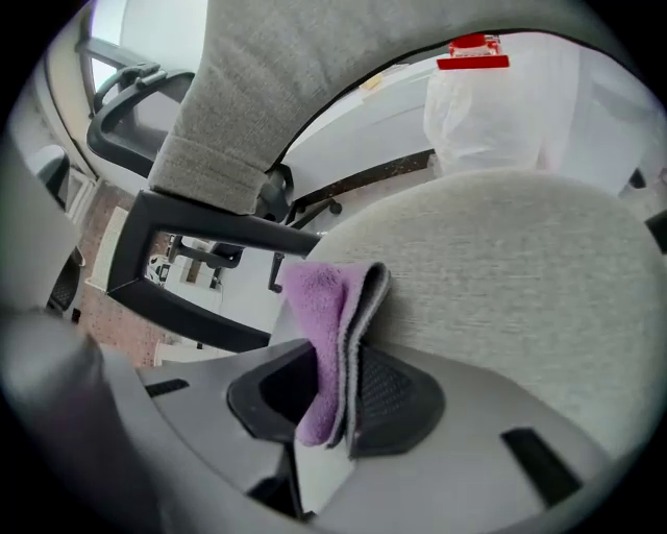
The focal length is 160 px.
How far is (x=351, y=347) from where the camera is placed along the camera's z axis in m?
0.091

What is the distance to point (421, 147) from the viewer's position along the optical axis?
0.538m

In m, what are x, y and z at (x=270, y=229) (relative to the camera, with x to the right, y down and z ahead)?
(-0.088, -0.042, 0.194)

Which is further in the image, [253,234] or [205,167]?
[253,234]

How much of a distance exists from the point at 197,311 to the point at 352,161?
82.4 centimetres

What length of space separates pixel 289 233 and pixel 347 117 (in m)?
0.608

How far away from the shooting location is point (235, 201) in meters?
0.148

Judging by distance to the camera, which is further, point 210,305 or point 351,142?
point 210,305

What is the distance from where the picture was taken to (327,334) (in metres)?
0.090

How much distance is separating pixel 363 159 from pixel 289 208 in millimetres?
429

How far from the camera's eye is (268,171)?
0.546 feet

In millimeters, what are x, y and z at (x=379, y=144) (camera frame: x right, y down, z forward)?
(187, -517, 580)

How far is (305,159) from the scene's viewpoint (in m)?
0.725

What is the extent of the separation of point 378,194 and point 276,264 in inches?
27.28

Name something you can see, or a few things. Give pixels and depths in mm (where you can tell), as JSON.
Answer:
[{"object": "seat fabric", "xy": [511, 281]}, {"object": "folded cloth", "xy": [327, 334], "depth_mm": 90}]

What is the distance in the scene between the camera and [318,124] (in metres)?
0.567

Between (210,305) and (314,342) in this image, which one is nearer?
(314,342)

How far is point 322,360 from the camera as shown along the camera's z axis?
0.088 meters
